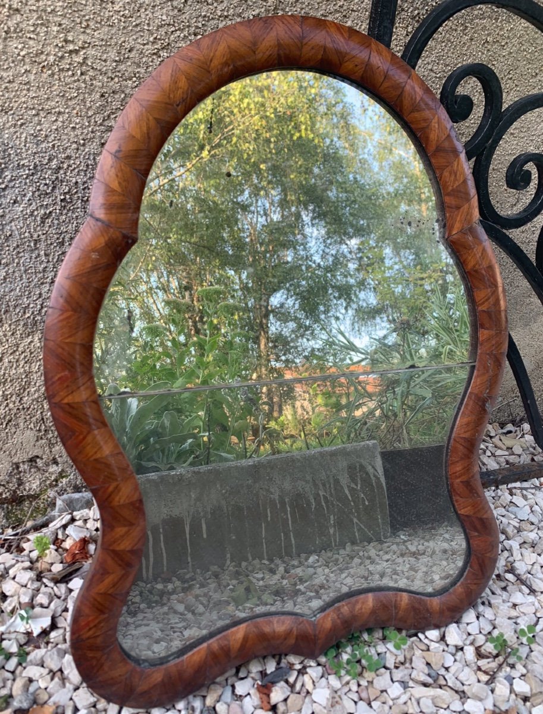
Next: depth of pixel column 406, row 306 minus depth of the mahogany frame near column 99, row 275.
Approximately 13.6 centimeters.

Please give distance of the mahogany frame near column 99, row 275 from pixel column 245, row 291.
Approximately 16.6 centimeters.

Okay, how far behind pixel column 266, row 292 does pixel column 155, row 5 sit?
Approximately 14.1 centimeters.

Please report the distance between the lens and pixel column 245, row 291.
Approximately 75.7 centimeters.

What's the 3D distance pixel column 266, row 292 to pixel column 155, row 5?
Approximately 44.3 centimeters.

